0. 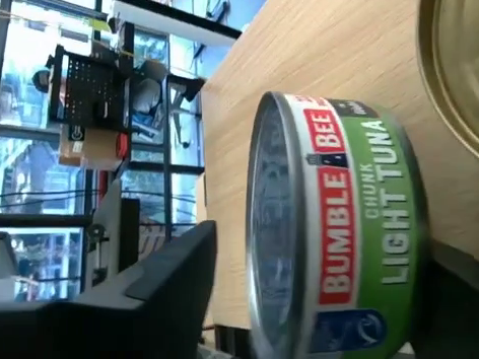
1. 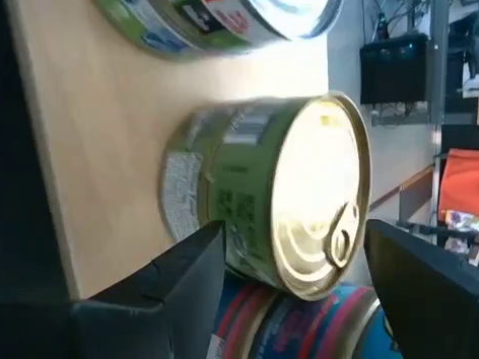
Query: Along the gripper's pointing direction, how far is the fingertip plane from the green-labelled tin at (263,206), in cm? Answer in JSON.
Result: {"answer_cm": 1.1}
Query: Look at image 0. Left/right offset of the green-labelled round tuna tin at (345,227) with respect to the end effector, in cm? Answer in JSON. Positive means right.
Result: {"right_cm": 0.6}
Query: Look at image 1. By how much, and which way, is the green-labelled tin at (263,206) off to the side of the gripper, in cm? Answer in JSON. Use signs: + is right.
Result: {"right_cm": -1.3}
